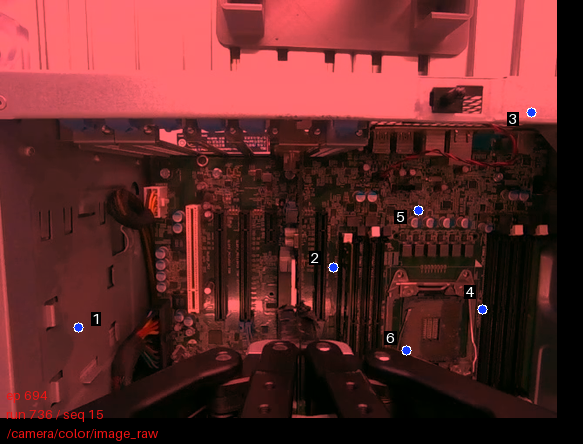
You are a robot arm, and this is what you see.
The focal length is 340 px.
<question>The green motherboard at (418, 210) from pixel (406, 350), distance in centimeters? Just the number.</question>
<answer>12.0</answer>
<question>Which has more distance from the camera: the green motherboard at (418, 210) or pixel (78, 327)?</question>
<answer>green motherboard at (418, 210)</answer>
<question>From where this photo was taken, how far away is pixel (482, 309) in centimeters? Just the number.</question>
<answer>28.8</answer>
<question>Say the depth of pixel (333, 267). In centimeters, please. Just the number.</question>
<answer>28.2</answer>
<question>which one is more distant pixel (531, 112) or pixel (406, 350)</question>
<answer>pixel (406, 350)</answer>
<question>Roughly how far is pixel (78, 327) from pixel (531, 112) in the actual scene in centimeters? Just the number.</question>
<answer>23.4</answer>
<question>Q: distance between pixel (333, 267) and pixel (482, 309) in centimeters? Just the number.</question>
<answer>13.3</answer>
